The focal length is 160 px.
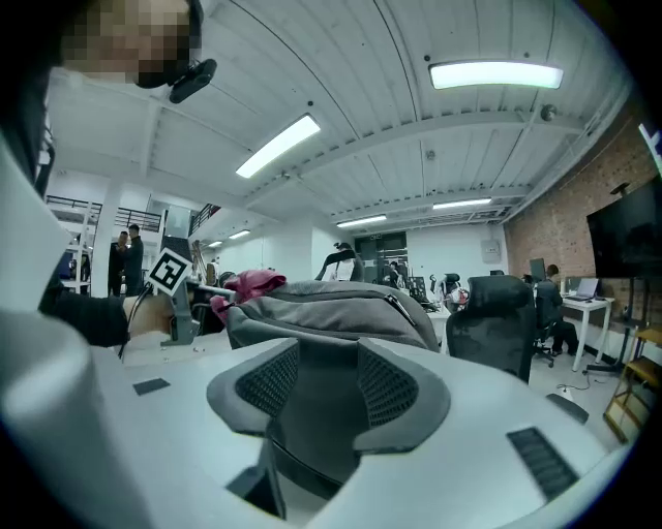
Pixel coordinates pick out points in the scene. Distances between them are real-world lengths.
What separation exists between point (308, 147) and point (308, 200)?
1615 mm

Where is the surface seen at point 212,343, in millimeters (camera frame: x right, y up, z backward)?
(-2016, -1435, -2233)

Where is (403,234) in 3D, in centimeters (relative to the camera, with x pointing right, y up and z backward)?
(234.2, 86.8, -445.6)

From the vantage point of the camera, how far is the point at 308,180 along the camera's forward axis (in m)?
2.67

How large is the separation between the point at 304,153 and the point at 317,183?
813mm

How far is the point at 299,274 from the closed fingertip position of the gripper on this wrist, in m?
3.86

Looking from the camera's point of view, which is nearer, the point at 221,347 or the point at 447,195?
the point at 221,347

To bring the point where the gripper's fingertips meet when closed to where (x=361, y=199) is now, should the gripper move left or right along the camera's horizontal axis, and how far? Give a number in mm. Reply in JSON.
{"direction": "right", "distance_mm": 810}

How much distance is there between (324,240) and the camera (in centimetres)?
412.6

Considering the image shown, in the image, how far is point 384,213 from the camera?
11.713 feet

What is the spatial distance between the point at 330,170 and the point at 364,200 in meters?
1.35

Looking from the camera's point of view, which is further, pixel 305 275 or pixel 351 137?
pixel 305 275

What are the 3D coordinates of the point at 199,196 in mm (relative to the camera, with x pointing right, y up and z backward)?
(-2484, 1282, -2430)

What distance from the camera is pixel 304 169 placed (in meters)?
2.19

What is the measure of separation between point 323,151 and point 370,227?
3153mm

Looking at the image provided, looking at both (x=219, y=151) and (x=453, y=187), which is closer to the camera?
(x=219, y=151)

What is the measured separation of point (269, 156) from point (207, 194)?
80.74 inches

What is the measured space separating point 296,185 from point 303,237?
1.38m

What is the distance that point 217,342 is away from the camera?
2306 millimetres

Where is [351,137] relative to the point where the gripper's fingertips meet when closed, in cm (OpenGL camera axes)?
(32.1, 166.2, -159.6)

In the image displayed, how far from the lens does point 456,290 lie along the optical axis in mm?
2065

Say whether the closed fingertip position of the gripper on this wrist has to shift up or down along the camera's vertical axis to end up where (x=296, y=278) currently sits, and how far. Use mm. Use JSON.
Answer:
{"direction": "down", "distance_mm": 354}

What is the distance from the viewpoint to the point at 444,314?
1402 millimetres

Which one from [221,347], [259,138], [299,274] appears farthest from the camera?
[299,274]

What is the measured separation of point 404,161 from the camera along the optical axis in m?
2.08

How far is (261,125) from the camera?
1.43 m

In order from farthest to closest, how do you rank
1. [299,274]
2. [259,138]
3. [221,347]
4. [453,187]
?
[299,274] > [453,187] > [221,347] > [259,138]
